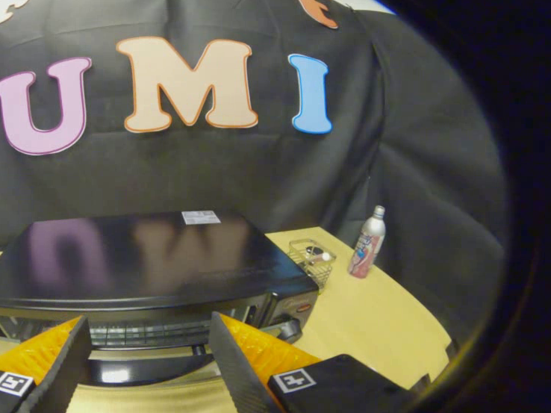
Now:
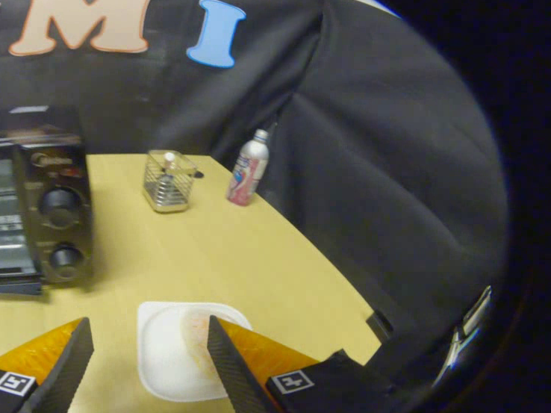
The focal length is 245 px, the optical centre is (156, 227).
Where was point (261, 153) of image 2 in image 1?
[380, 229]
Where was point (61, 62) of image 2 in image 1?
[178, 140]
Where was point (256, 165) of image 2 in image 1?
[377, 241]
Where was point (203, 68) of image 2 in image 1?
[307, 136]
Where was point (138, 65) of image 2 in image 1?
[251, 139]
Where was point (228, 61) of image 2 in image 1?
[327, 125]
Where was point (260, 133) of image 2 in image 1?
[377, 209]
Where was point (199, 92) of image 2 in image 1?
[307, 162]
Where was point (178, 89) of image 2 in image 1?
[288, 161]
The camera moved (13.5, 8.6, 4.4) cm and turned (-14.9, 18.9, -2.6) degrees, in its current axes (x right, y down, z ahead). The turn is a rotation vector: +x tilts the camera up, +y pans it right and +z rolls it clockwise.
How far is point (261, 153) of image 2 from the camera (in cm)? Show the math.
Same point in image 1: (380, 229)
Lens distortion: too large to triangulate
Estimated depth ≈ 46.9 cm
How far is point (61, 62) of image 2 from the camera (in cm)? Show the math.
Same point in image 1: (178, 140)
Lens distortion: too large to triangulate
Estimated depth ≈ 44.4 cm
